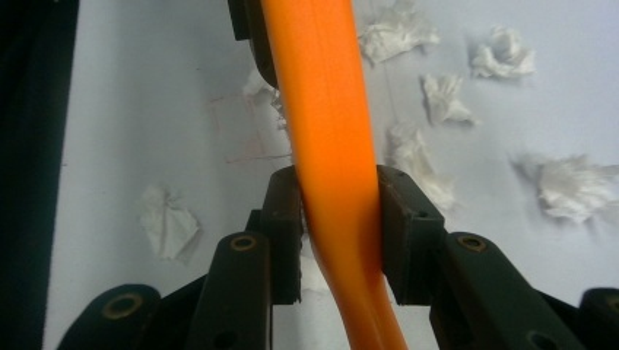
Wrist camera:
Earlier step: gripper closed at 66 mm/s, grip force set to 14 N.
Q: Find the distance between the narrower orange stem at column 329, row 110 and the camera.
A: 8.3 centimetres.
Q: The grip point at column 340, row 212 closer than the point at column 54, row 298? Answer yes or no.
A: Yes.
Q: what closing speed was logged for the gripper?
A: The gripper closed at 66 mm/s.
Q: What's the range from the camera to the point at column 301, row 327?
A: 16.6 centimetres.
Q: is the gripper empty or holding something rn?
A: It's holding something between its jaws.
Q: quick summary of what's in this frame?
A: A dark gripper holds a smooth orange handle-like object above a pale surface scattered with crumpled white paper or tissue.
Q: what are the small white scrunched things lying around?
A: Crumpled bits of paper or tissue
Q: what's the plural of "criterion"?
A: criteria
